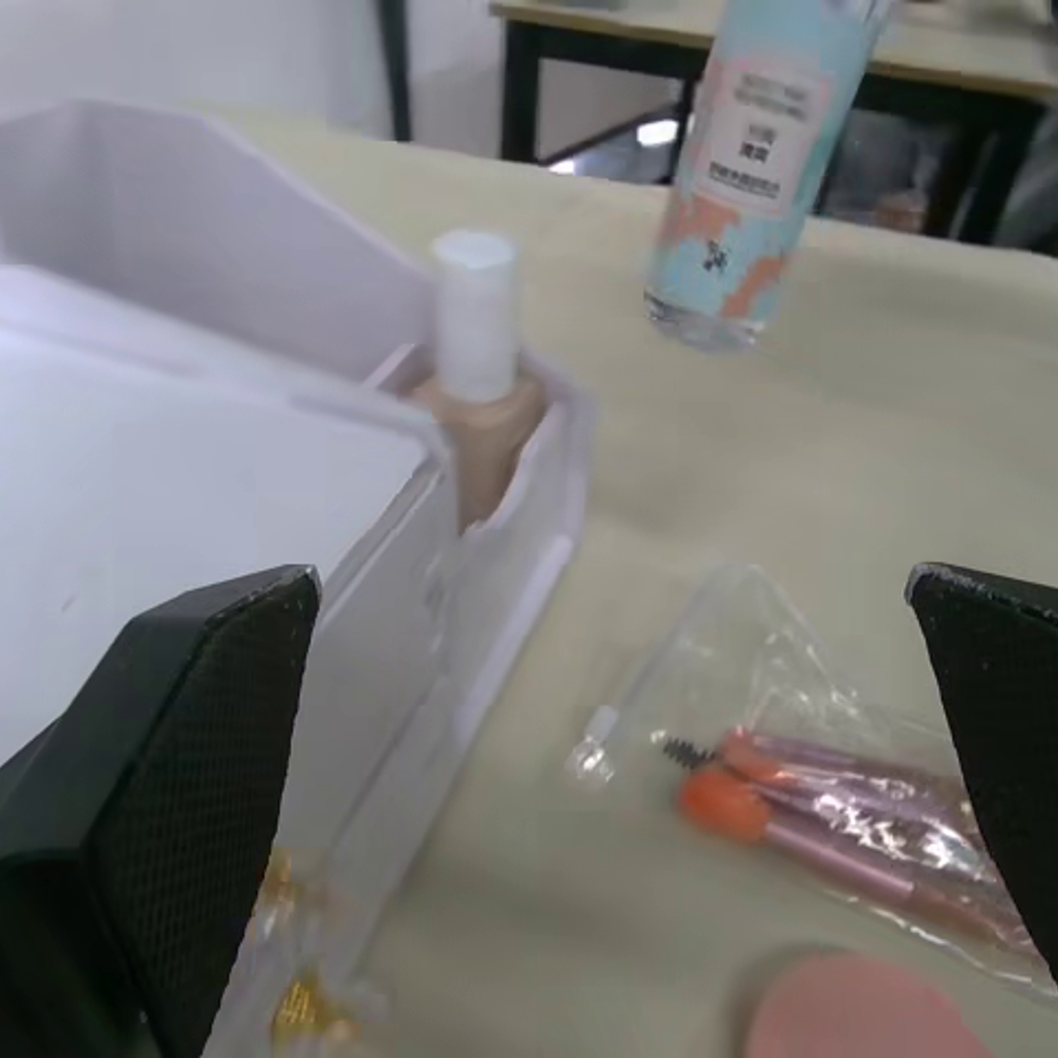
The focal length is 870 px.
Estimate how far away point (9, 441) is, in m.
0.160
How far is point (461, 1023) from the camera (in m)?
0.192
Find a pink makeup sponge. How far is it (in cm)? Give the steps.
Pixel: (838, 1003)
Edges: (759, 1006), (955, 1006)
Size in the image = 955 − 759 = 196 px
Real size ≈ 4.5 cm
Distance = focal length × real size ÷ size in the image = 870 × 4.5 ÷ 196 = 20.0 cm
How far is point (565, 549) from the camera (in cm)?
30.4
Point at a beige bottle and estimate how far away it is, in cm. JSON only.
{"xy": [486, 406], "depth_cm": 26.2}
